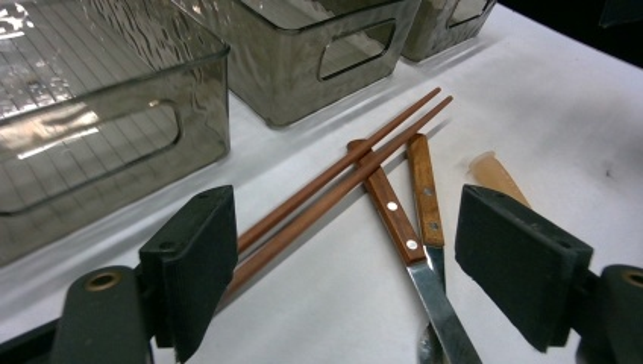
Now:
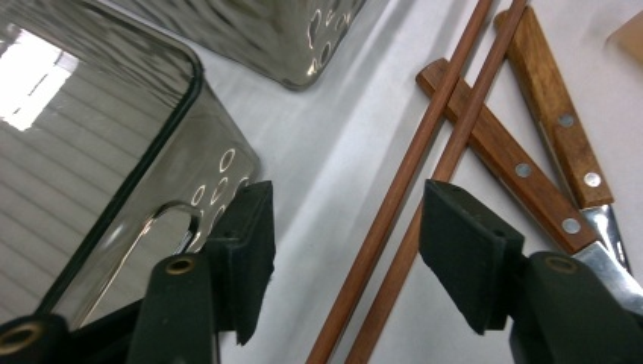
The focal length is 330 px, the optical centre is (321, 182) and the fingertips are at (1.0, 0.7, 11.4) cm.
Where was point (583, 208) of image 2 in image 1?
[424, 242]
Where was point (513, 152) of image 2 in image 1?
[389, 195]
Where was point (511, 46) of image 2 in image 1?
[409, 150]
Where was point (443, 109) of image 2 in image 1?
[355, 160]
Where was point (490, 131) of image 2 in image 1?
[379, 181]
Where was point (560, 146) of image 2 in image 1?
[420, 204]
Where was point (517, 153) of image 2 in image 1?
[391, 196]
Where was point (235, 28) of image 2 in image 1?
[252, 74]
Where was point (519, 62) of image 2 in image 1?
[411, 158]
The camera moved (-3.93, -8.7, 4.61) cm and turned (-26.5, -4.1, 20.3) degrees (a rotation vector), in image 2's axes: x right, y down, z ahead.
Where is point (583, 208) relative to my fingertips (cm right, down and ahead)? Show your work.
Match in image 1: (424, 242)
Lens distortion: small
With the camera's turn undone = (424, 242) rotated by (26.5, 4.1, -20.3) degrees = (444, 41)
Shift in y = 41 - 208 = -167 px
Pixels from centre = 41 - 182 = -141 px
Depth = (focal length * move down - pixels from centre * move ahead) / shift = (330 * (-8.7) - (-141) * 4.61) / (-167) = (-2871 - (-650.01)) / (-167) = -2220.99 / (-167) = 13.3 cm
Right of the camera = (x - centre x) * depth / focal length = (583 - 321) * 13.3 / 330 = 10.6 cm
Down from the camera = (y - centre y) * depth / focal length = (208 - 182) * 13.3 / 330 = 1.0 cm
Offset = (right, down, depth) - fingertips = (10.6, 1.0, 13.3) - (1.0, 0.7, 11.4) = (9.6, 0.3, 1.9) cm
Is that point where the fingertips would close? no
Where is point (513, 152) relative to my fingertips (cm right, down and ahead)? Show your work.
Match in image 1: (389, 195)
Lens distortion: small
With the camera's turn undone = (389, 195) rotated by (26.5, 4.1, -20.3) degrees = (394, 1)
Shift in y = 1 - 152 = -151 px
Pixels from centre = 1 - 182 = -181 px
Depth = (focal length * move down - pixels from centre * move ahead) / shift = (330 * (-8.7) - (-181) * 4.61) / (-151) = (-2871 - (-834.41)) / (-151) = -2036.59 / (-151) = 13.5 cm
Right of the camera = (x - centre x) * depth / focal length = (513 - 321) * 13.5 / 330 = 7.9 cm
Down from the camera = (y - centre y) * depth / focal length = (152 - 182) * 13.5 / 330 = -1.2 cm
Offset = (right, down, depth) - fingertips = (7.9, -1.2, 13.5) - (1.0, 0.7, 11.4) = (6.9, -1.9, 2.1) cm
Is that point where the fingertips would close? no
